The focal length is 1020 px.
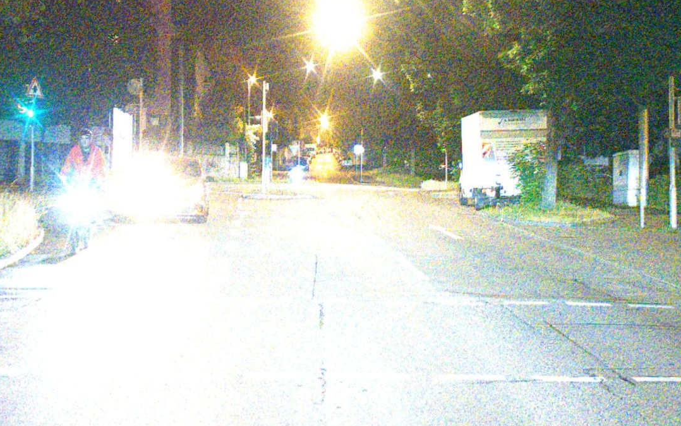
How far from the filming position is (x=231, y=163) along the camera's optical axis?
7344 cm

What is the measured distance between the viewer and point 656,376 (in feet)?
24.6

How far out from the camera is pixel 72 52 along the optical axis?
4756cm

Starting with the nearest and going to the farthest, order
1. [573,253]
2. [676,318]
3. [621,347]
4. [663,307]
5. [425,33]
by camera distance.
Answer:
[621,347]
[676,318]
[663,307]
[573,253]
[425,33]

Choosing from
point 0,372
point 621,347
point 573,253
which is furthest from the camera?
point 573,253

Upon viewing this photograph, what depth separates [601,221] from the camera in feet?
84.4

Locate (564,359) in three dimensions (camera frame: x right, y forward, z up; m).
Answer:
(1.78, 8.16, -1.11)

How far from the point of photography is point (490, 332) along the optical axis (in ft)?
31.2

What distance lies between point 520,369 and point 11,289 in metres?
6.83

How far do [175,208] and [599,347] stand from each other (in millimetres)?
16588

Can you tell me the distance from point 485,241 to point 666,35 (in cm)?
953

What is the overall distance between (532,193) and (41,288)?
1922cm

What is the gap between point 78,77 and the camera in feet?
157

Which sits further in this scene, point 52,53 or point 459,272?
point 52,53

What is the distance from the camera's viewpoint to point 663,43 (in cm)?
2819

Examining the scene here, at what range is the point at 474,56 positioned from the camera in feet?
139

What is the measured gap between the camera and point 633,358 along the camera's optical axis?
26.7 ft

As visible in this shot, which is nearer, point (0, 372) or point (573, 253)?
point (0, 372)

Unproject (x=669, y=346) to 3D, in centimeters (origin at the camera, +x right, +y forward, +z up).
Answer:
(284, 884, -109)

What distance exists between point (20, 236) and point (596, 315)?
9311mm

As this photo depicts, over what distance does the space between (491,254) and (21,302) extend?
29.0 ft

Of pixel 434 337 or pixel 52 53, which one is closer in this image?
pixel 434 337

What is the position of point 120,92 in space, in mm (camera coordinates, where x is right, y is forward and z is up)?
(-10501, 48663, 5499)
